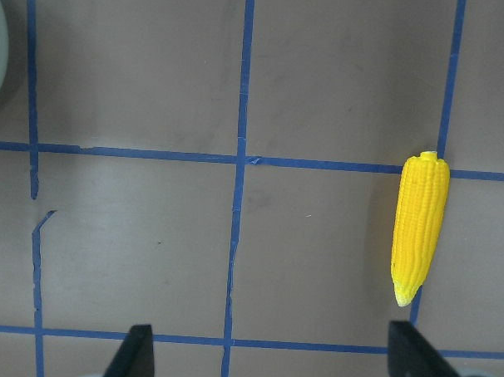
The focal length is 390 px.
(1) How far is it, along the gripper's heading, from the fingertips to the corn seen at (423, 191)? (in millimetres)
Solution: 269 mm
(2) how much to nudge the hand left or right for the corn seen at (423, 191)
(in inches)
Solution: Right: 7 in
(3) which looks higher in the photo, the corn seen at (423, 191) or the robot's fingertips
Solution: The corn seen at (423, 191)
